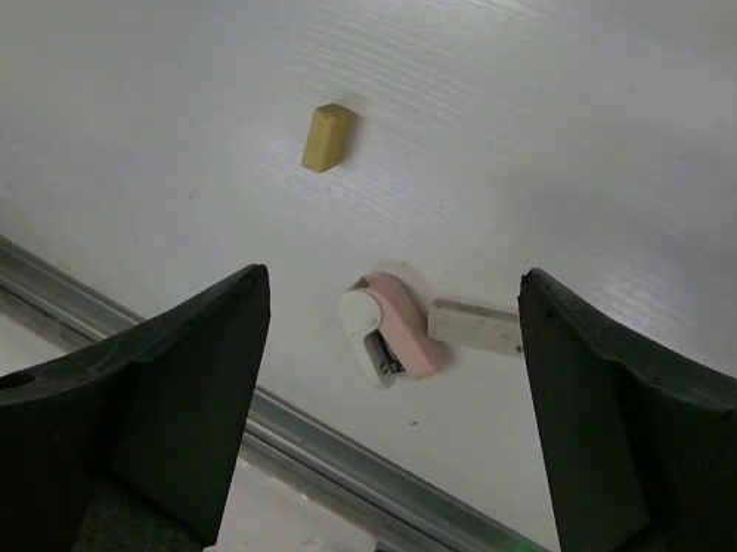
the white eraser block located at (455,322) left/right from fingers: 2.7 centimeters right
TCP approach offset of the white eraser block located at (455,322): 7.4 centimeters
